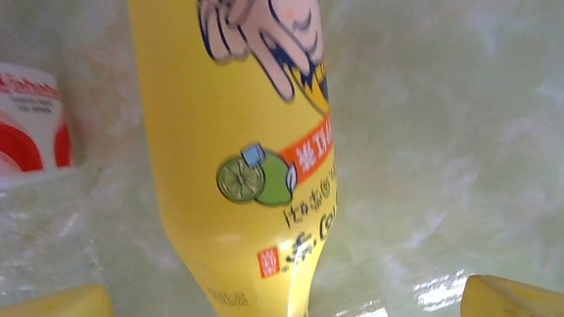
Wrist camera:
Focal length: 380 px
(1) Say whether the yellow bottle at (227, 140) is more than 5 cm off the line the gripper points along. Return a boolean.
Solution: False
(2) Horizontally in the image, which side of the gripper is the red-labelled bottle at (11, 124) on?
Solution: Left.
(3) Assess: does a 8 cm forward motion of the gripper take the fingertips past the yellow bottle at (227, 140)? Return a boolean.
Solution: True
